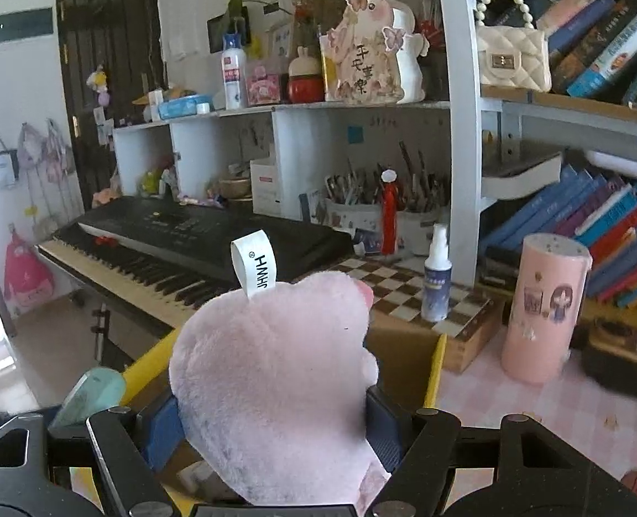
Operator: Tell me the distance from the viewpoint to the pink cylinder seen at (544, 307). Measure in centimetres. Roughly is fine.
Robot: ~40 cm
Operator: Tell me the distance from the viewpoint to the pink plush toy seen at (273, 385). Measure in centimetres. Roughly is fine.
Robot: ~11 cm
Operator: Tell me the distance from the viewpoint to the spray bottle seen at (437, 280). Measure in centimetres. Roughly is fine.
Robot: ~47 cm
Operator: Tell me the distance from the viewpoint to the chequered box seen at (403, 291). Measure in centimetres. Roughly is fine.
Robot: ~57 cm
Operator: Tell me the distance from the viewpoint to point (402, 80). Measure in centimetres. Roughly is fine.
Robot: ~54 cm
Operator: Tell me the distance from the viewpoint to point (283, 465). Measure in centimetres. Roughly is fine.
Robot: ~10 cm
